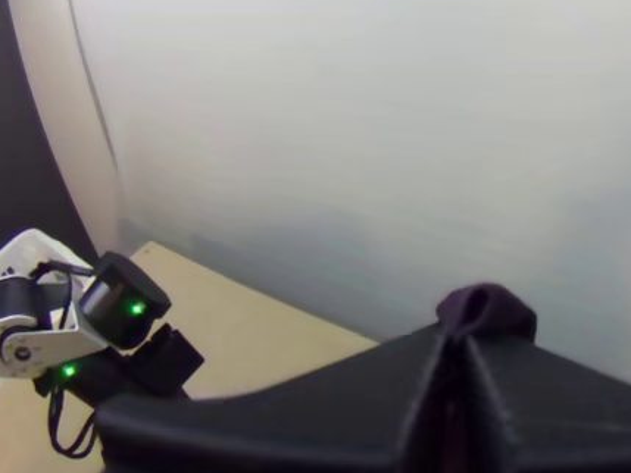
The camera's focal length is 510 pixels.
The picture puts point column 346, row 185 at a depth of 70.1 cm.
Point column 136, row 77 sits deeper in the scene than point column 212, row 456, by 87.7 cm.
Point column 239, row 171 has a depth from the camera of 84.8 cm.
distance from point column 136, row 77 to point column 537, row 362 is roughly 99.2 cm
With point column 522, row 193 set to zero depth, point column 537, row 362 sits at -46.1 cm.
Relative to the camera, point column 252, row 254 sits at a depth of 97.3 cm.
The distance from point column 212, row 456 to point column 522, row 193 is 54.8 cm.
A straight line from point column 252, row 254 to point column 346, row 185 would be 33.6 cm long.
